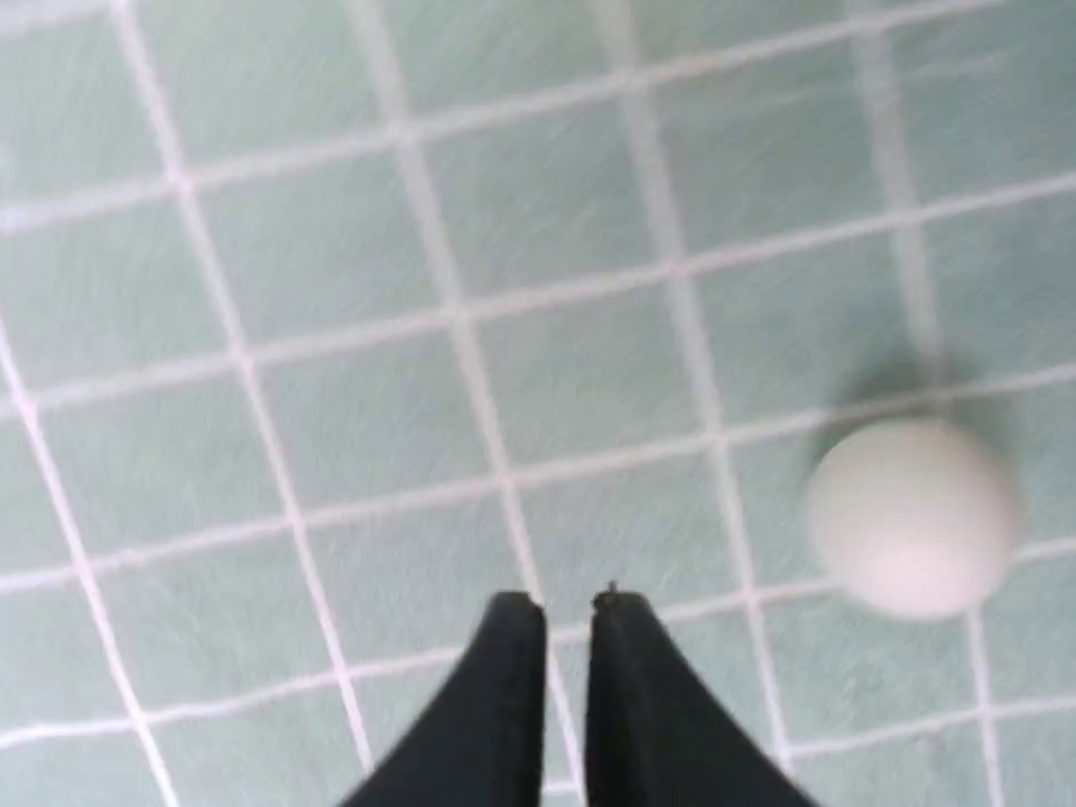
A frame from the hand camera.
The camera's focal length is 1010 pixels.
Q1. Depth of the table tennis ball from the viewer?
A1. 8.6 inches

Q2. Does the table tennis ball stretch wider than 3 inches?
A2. No

